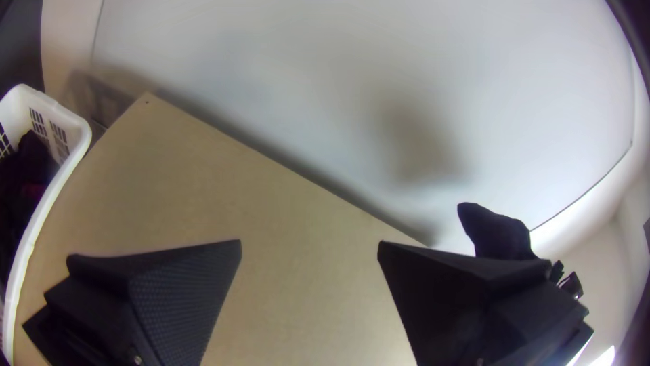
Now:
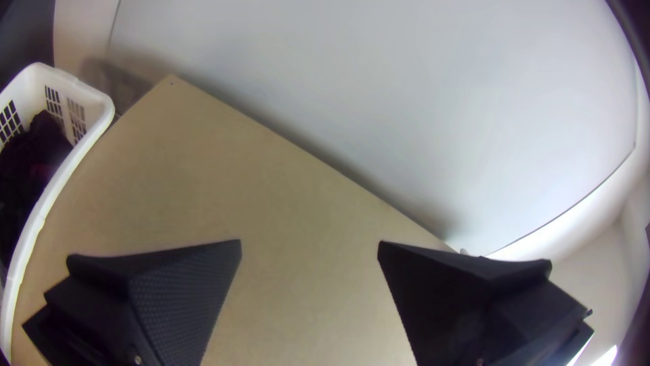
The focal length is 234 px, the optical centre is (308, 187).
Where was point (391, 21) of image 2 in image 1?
[368, 29]
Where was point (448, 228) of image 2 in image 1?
[435, 236]
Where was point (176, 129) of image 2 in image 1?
[150, 151]
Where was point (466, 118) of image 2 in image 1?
[450, 127]
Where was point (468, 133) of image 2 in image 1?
[454, 142]
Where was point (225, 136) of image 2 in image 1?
[199, 156]
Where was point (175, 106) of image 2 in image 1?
[150, 126]
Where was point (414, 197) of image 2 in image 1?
[399, 207]
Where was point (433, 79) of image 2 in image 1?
[415, 88]
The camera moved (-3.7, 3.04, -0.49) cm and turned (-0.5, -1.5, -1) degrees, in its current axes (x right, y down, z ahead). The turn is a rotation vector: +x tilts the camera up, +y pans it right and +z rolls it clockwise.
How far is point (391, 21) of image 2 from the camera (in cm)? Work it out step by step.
Same point in image 1: (368, 29)
Lens distortion: too large to triangulate
Depth by eye ≈ 36.1 cm
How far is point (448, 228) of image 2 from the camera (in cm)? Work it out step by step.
Same point in image 1: (435, 236)
Lens distortion: too large to triangulate
Depth by eye ≈ 84.3 cm
